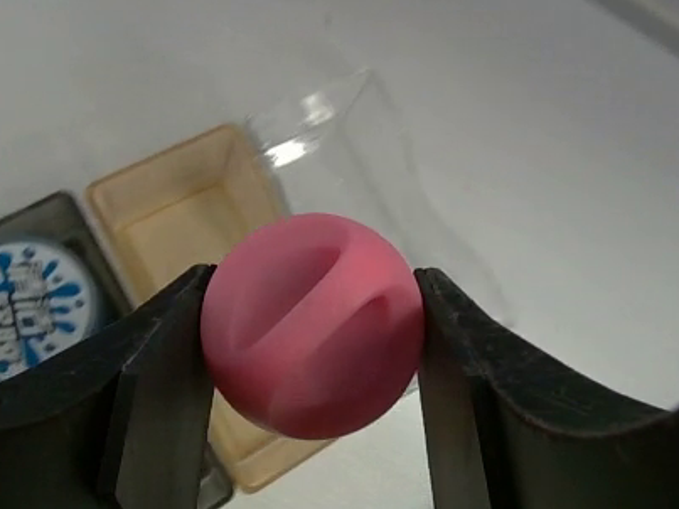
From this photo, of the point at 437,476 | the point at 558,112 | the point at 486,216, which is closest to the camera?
the point at 437,476

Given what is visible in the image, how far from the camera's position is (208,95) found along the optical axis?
1.281 feet

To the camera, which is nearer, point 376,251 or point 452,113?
point 376,251

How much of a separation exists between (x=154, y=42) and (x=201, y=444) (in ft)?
1.05

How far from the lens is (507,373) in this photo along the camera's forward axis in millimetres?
86

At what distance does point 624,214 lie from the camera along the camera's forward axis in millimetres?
448

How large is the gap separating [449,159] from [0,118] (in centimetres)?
26.6

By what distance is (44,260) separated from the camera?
28.3cm

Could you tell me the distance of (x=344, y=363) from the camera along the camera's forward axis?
0.12 m

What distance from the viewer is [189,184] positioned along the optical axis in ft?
1.20

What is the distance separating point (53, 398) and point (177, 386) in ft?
0.10

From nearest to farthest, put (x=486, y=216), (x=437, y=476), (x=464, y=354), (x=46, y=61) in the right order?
(x=464, y=354), (x=437, y=476), (x=46, y=61), (x=486, y=216)

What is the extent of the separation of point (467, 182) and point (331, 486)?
0.659 feet

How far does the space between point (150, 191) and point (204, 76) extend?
0.09 m

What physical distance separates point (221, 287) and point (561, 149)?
1.229ft

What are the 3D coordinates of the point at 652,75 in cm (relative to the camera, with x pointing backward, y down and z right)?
(-48.1, -13.4, 23.4)

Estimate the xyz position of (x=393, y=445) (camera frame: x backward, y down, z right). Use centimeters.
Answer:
(-37.9, 10.7, 3.0)

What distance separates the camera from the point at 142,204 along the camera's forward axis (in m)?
0.36

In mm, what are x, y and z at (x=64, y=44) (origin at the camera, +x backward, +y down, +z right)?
(-375, -122, -160)

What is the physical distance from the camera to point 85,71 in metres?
0.38

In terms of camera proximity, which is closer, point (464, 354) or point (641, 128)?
point (464, 354)

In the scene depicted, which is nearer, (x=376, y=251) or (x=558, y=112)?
(x=376, y=251)

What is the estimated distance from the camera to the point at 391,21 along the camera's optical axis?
433mm
